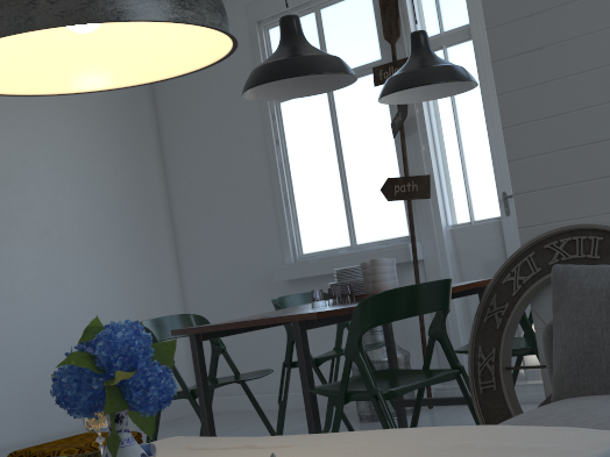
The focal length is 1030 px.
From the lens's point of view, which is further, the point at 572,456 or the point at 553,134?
the point at 553,134

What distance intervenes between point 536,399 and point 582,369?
141 inches

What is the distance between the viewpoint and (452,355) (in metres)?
4.81

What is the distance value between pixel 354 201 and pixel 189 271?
212 centimetres

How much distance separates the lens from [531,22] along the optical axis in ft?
14.3

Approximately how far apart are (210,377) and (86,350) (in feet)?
14.5

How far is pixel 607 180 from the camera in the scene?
416cm

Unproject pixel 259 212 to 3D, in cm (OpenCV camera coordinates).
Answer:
(-40, -14, 899)

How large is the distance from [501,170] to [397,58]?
1250 millimetres

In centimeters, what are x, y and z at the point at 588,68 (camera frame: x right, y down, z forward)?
(116, -66, 418)

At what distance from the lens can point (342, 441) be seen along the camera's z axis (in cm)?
236

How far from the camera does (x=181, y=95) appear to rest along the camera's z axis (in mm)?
9597

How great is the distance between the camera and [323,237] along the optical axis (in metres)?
8.58

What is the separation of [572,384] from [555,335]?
0.20 metres

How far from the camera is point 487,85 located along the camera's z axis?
7.26m

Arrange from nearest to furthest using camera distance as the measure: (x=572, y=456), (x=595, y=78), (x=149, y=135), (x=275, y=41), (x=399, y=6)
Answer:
(x=572, y=456), (x=595, y=78), (x=399, y=6), (x=275, y=41), (x=149, y=135)

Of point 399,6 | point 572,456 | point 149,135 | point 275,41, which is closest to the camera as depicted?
point 572,456

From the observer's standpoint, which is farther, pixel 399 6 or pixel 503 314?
pixel 399 6

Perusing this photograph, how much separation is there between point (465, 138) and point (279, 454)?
546 centimetres

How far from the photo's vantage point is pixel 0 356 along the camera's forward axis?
8.40m

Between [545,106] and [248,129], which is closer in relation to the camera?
[545,106]

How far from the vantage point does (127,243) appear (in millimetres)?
9426

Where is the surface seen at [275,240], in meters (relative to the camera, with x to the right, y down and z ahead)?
(-0.25, 0.10, 8.88)
